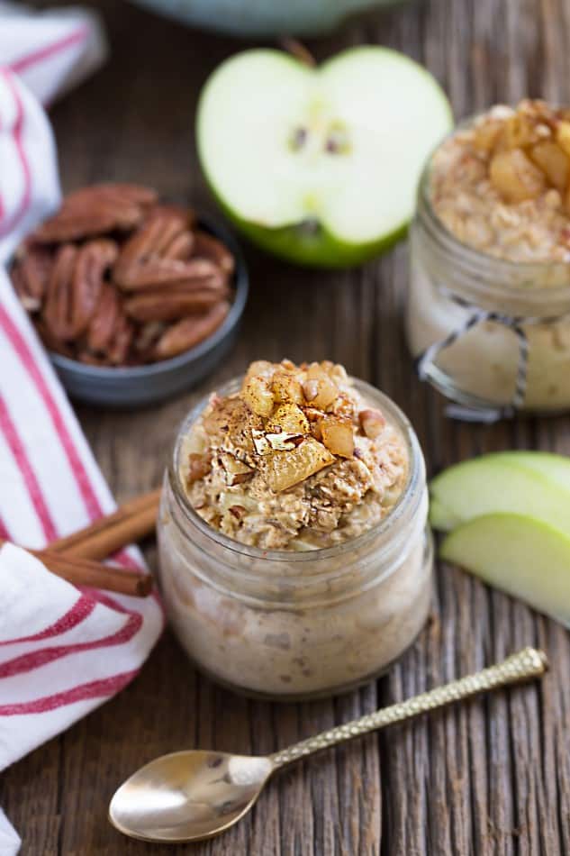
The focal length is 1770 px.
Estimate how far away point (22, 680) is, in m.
0.480
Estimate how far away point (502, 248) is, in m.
0.507
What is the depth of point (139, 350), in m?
0.555
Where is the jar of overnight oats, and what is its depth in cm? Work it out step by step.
Position in the image: (295, 533)
Endpoints: (293, 698), (298, 368)
Apparent size = √((298 − 293)² + (698 − 368)²) = 330 px
Real size ≈ 8.5 cm
Depth = focal length × real size ÷ apparent size = 1770 × 8.5 ÷ 330 = 45.6 cm
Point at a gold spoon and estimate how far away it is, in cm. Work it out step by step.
Position in the image: (242, 778)
Endpoints: (113, 821), (545, 655)
Apparent size = √((545 − 113)² + (821 − 655)²) = 463 px
Real size ≈ 12.3 cm
Depth = focal length × real size ÷ apparent size = 1770 × 12.3 ÷ 463 = 47.0 cm
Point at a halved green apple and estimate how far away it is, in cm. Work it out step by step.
Position in the image: (319, 150)
Endpoints: (200, 157), (448, 130)
Apparent size = √((448 − 200)² + (157 − 130)²) = 249 px
Real size ≈ 8.1 cm
Depth = focal length × real size ÷ apparent size = 1770 × 8.1 ÷ 249 = 57.6 cm
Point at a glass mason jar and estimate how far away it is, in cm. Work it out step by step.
Position in the image: (298, 590)
Endpoints: (166, 606), (430, 574)
Apparent size = √((430 − 166)² + (606 − 574)²) = 266 px
Real size ≈ 7.0 cm
Depth = focal length × real size ÷ apparent size = 1770 × 7.0 ÷ 266 = 46.6 cm
